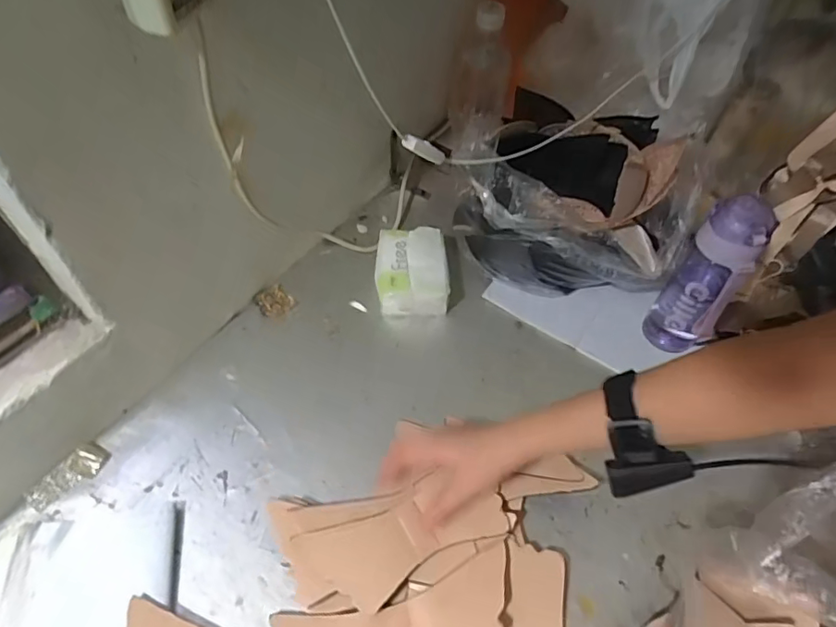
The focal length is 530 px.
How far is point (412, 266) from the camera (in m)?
0.71
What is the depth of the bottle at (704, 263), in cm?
64.2
